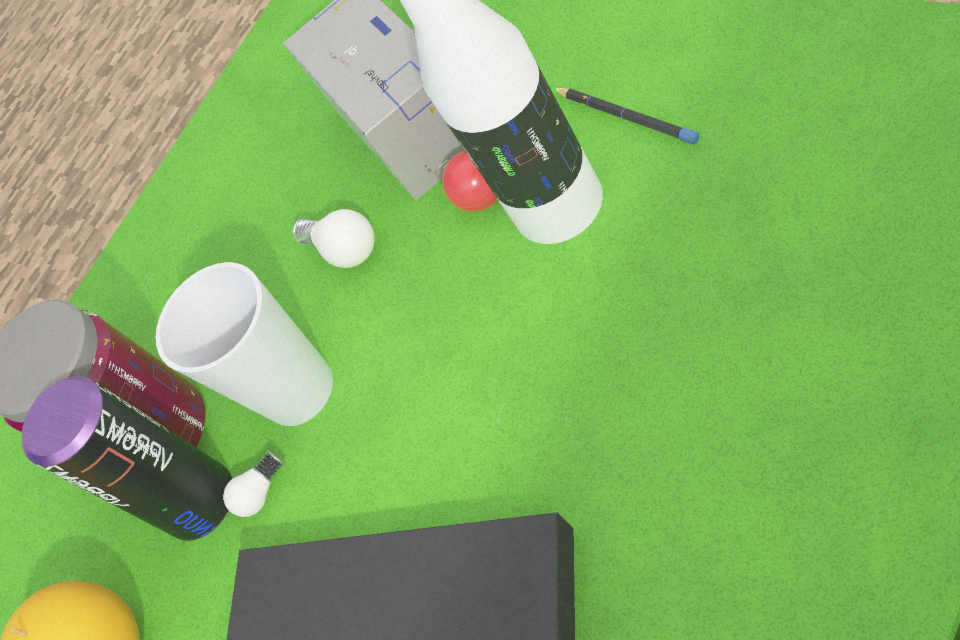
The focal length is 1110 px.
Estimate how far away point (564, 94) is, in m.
0.743
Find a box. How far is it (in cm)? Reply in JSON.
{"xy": [377, 87], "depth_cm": 71.5}
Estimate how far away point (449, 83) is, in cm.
57.8
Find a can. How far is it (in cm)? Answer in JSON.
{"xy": [125, 458], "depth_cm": 61.1}
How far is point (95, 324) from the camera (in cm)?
66.4
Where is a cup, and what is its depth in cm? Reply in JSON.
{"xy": [260, 360], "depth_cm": 63.6}
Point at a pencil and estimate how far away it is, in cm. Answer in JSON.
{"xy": [631, 115], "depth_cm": 70.9}
